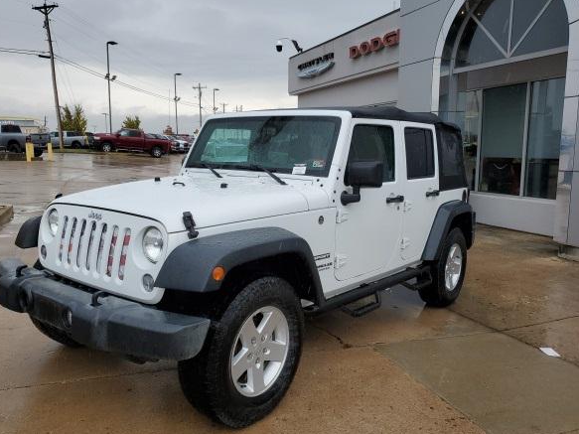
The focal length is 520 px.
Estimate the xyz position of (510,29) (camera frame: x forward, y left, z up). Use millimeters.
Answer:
(9022, -3810, 3231)

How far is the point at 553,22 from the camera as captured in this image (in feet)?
27.5

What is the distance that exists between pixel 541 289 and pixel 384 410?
3.62 meters

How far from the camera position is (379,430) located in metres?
2.94

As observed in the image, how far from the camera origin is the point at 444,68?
1003 centimetres

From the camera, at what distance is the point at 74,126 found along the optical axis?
61962mm

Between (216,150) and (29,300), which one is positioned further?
(216,150)

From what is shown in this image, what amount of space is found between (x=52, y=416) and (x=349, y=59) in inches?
640

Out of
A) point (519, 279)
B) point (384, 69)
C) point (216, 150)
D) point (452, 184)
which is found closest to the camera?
point (216, 150)

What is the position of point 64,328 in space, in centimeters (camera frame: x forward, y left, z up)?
(271, 118, -58)

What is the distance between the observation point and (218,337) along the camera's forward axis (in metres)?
2.61

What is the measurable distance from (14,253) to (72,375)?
4186mm

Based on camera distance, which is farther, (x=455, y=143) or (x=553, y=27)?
(x=553, y=27)

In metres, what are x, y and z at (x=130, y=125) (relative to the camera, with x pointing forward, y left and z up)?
(69.55, 21.38, 12.30)

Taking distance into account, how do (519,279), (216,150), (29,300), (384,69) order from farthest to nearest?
(384,69), (519,279), (216,150), (29,300)

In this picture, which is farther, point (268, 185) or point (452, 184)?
point (452, 184)

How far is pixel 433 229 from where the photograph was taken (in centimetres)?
481

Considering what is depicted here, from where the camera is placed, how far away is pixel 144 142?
3421cm

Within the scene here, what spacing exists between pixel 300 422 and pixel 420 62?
881 centimetres

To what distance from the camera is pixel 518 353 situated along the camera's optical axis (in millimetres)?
4118

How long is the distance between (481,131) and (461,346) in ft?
24.3

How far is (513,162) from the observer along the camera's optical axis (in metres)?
9.91

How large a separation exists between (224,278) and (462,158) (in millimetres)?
3617
